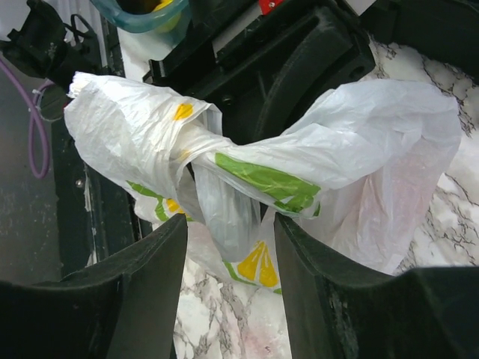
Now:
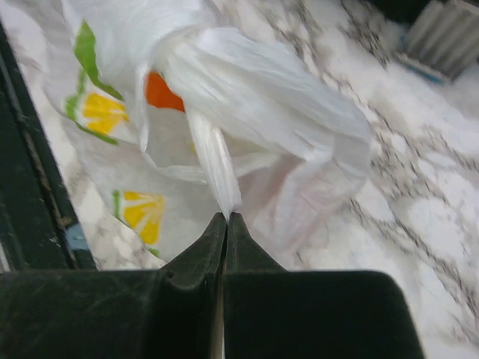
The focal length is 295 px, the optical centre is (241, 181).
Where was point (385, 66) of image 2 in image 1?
[468, 133]
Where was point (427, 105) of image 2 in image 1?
out of view
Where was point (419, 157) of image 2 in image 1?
out of view
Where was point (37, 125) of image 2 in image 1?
hidden
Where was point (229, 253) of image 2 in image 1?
on the gripper
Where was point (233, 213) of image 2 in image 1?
moved
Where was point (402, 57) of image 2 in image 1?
out of view
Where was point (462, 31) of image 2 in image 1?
out of view
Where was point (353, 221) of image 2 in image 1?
hidden
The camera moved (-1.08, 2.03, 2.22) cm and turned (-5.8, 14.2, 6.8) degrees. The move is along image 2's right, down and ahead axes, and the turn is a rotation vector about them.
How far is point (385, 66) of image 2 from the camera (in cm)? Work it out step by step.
In image 1: (468, 133)
Lens distortion: small
With the camera's turn undone = (468, 133) rotated by (5.8, -14.2, -6.8) degrees = (365, 91)
Parallax in y = 91 - 66 = 25 px
Pixels from centre = 91 - 181 = -90 px
Depth = (focal length * move down - pixels from centre * move ahead) / parallax = (295 * 2.03 - (-90) * 2.22) / 25 = (598.85 - (-199.8)) / 25 = 798.65 / 25 = 31.9 cm
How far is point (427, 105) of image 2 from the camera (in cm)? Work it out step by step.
In image 1: out of view, so can't triangulate
Depth: about 30.6 cm
